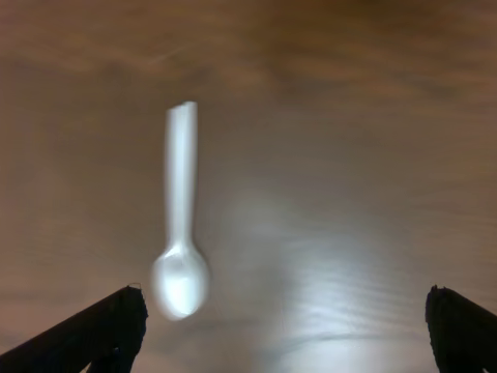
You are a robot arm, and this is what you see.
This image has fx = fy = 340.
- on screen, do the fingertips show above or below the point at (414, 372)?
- In the image, the fingertips are above the point at (414, 372).
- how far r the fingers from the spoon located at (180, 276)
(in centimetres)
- About 18.3 cm straight-line.
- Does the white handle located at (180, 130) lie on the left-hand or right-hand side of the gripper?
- Easy: left.
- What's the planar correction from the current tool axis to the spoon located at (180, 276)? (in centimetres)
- To line the gripper up with the spoon located at (180, 276) in its own frame, it should move 7.8 cm left and 10.2 cm down.
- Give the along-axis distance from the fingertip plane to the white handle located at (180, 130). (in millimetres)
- The white handle located at (180, 130) is 159 mm ahead.
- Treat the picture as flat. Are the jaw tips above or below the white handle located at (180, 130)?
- In the picture, the jaw tips are below the white handle located at (180, 130).
